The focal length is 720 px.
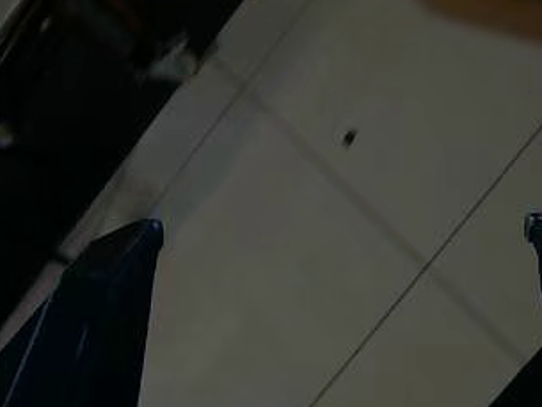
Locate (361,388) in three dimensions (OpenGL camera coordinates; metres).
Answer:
(0.116, -0.236, -0.945)

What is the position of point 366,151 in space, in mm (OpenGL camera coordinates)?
(147, 81, -1101)

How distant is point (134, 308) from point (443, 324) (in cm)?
85.0

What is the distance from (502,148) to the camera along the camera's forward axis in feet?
3.092

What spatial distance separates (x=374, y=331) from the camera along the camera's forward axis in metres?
0.967

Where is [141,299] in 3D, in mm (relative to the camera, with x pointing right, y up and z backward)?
(-19, -14, -105)

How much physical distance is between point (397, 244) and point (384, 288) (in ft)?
0.210

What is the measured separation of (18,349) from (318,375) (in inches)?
37.54

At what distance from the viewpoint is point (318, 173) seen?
45.44 inches

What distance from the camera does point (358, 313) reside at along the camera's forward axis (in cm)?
99.4

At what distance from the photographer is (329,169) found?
1.142 m

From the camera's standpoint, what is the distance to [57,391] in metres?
0.073

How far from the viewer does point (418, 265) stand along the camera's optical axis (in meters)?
0.959

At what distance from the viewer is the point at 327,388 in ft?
3.224

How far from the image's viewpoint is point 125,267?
0.093 meters
